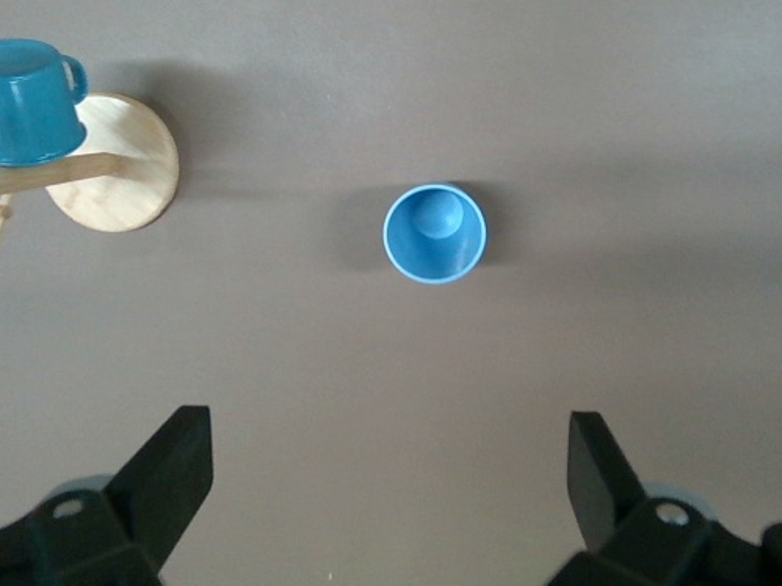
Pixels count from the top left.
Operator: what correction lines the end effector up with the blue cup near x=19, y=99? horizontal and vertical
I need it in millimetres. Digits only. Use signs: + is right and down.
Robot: (-270, -120)
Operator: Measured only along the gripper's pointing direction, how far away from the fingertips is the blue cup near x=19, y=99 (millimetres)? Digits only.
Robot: 258
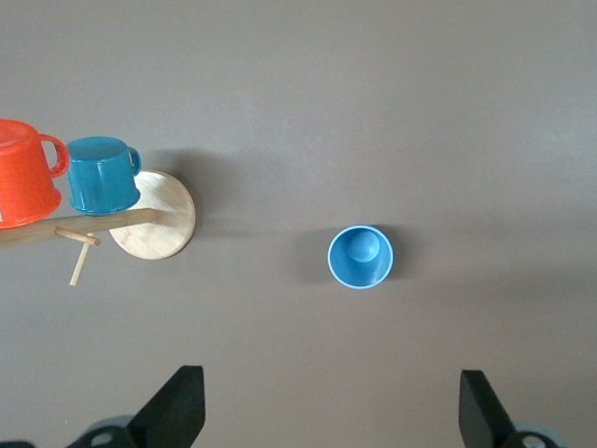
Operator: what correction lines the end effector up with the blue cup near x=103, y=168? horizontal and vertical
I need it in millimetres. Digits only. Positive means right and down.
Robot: (-273, -102)
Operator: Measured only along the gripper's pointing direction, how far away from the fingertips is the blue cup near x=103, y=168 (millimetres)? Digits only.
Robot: 321
